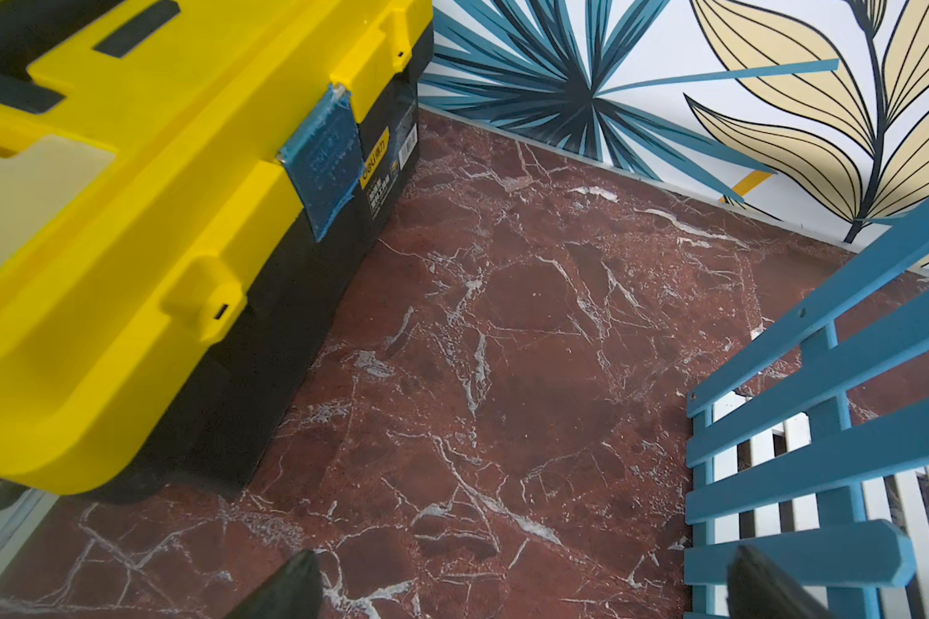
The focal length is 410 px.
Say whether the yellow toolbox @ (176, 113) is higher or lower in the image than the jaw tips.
The yellow toolbox @ (176, 113) is higher in the image.
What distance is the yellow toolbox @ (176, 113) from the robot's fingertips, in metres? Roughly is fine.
The fingertips are 0.22 metres from the yellow toolbox @ (176, 113).
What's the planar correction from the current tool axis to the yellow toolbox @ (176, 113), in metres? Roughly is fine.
The in-plane displacement from the gripper axis to the yellow toolbox @ (176, 113) amounts to 0.15 metres left and 0.09 metres up.
